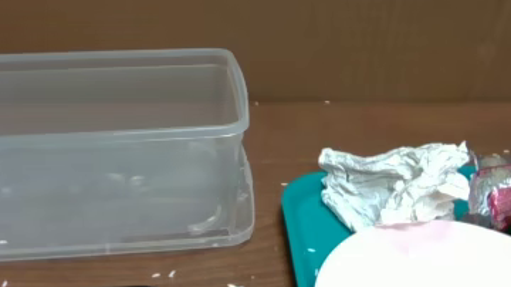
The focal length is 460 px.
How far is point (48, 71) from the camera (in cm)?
46.2
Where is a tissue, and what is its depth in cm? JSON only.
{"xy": [399, 186], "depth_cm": 36.3}
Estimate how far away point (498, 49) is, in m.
0.60
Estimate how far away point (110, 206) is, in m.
0.34
